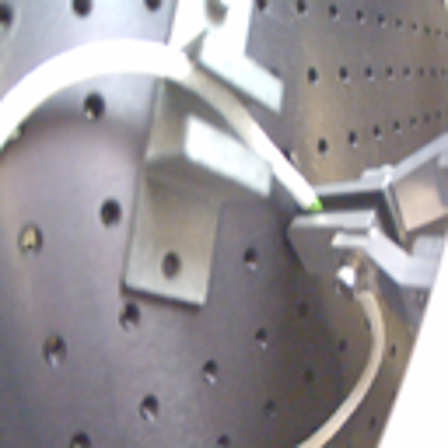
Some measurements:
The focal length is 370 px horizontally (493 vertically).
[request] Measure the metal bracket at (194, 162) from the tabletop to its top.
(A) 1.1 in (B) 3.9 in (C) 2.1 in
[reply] A
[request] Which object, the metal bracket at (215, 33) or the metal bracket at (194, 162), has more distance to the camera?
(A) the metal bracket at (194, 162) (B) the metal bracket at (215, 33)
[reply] B
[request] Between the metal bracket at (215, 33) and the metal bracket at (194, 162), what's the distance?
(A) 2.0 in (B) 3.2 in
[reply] A
